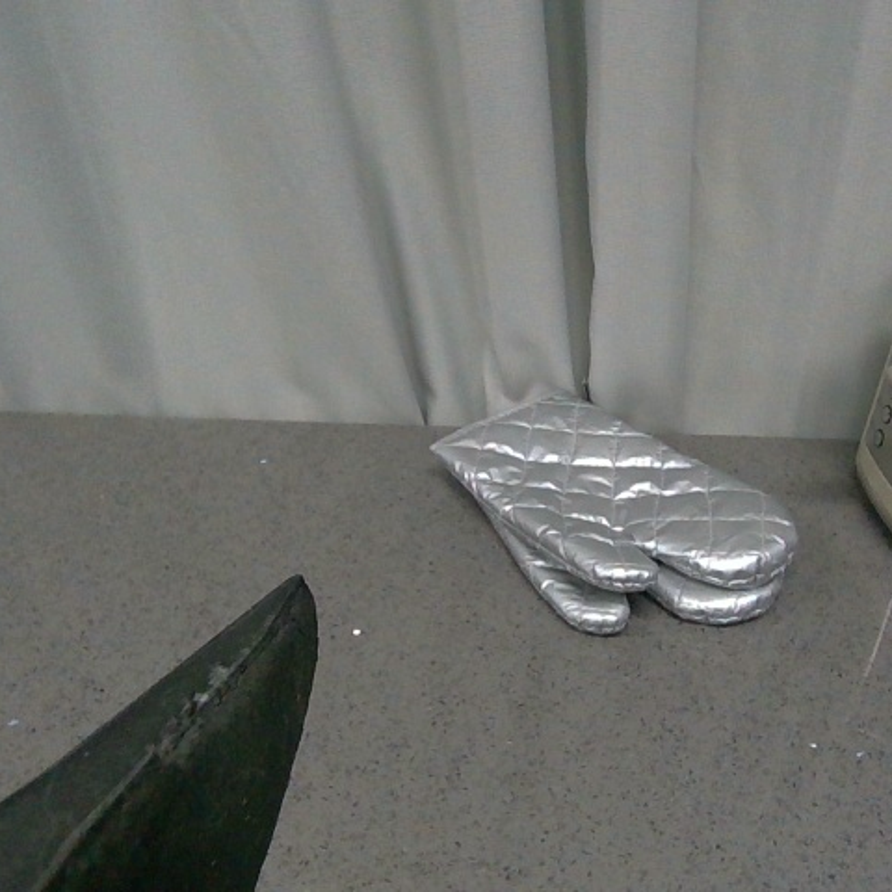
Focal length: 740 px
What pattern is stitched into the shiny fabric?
It has a quilted pattern of crossing stitched lines.

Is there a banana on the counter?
No, there isn't one.

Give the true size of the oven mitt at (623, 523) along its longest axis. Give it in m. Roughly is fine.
0.28

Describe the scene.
A pair of silver oven mitts lies stacked on a speckled grey counter in front of a pale grey curtain. A dark, pointed gripper finger reaches in from the lower left, and part of a light-coloured object shows at the right edge.

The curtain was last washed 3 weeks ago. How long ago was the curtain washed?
The curtain was last washed 3 weeks ago.

